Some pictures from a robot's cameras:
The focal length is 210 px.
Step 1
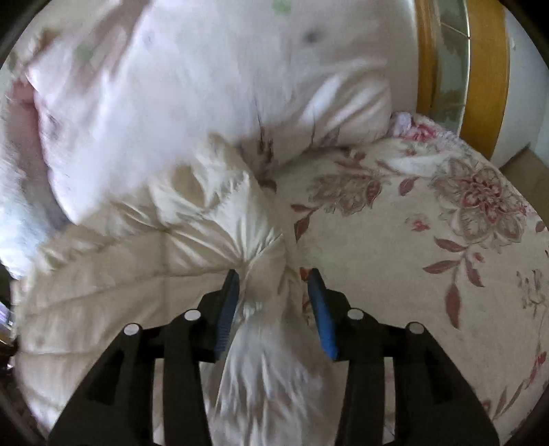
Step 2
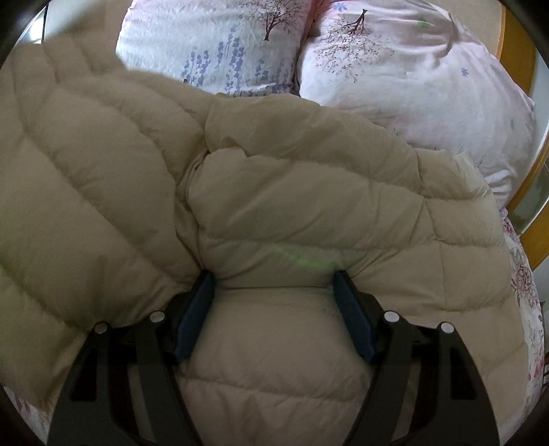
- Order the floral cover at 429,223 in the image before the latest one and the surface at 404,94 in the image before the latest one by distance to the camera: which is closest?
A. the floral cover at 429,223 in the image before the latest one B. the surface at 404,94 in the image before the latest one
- A. the floral cover at 429,223 in the image before the latest one
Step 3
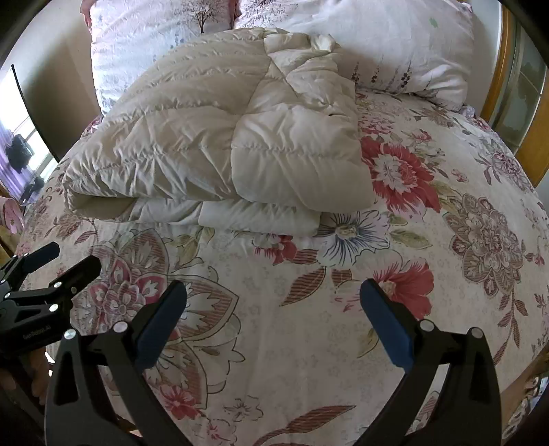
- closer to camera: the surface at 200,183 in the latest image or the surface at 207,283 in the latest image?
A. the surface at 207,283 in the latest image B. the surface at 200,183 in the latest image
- B. the surface at 200,183 in the latest image
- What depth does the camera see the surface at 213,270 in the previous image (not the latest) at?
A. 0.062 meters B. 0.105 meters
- B. 0.105 meters
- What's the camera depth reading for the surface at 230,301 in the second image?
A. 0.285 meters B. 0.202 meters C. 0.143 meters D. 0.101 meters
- D. 0.101 meters
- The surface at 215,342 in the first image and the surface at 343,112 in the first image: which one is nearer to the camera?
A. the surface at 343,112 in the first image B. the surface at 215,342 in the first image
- B. the surface at 215,342 in the first image
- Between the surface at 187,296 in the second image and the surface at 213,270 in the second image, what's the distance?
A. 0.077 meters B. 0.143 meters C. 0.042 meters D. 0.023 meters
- D. 0.023 meters
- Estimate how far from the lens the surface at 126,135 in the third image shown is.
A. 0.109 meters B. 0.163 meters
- A. 0.109 meters
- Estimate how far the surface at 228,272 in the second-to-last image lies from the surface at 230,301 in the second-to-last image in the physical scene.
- 0.015 meters
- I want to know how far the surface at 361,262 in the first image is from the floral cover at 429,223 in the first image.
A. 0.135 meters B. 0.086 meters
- B. 0.086 meters
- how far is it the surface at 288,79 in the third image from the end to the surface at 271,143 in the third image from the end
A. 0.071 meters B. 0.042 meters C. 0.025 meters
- A. 0.071 meters
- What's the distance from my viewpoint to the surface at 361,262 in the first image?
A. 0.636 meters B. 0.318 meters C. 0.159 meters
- C. 0.159 meters
